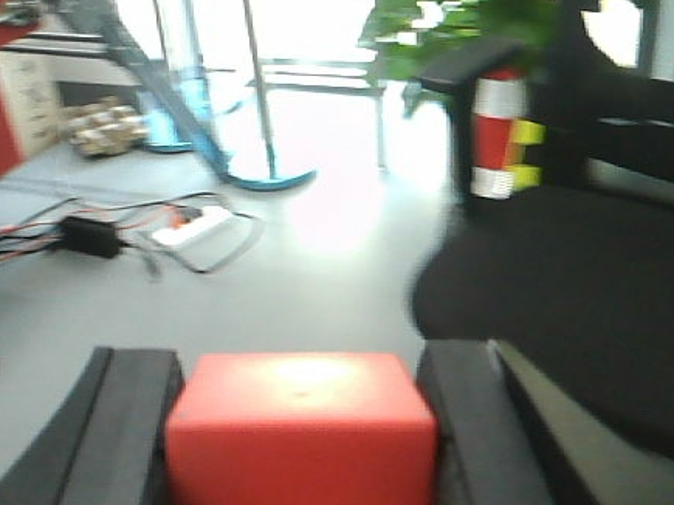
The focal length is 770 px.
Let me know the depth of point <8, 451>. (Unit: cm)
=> 146.4
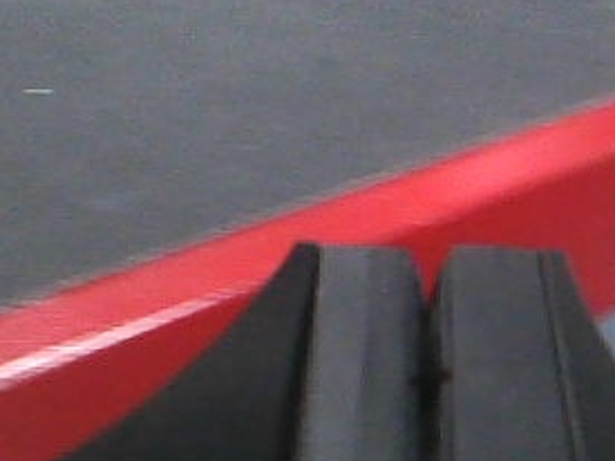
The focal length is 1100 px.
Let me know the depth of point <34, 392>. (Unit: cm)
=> 30.9
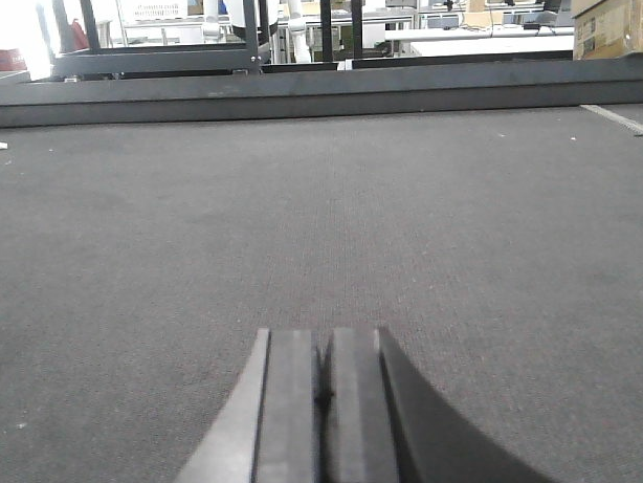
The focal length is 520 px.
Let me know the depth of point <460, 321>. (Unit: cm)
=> 36.1
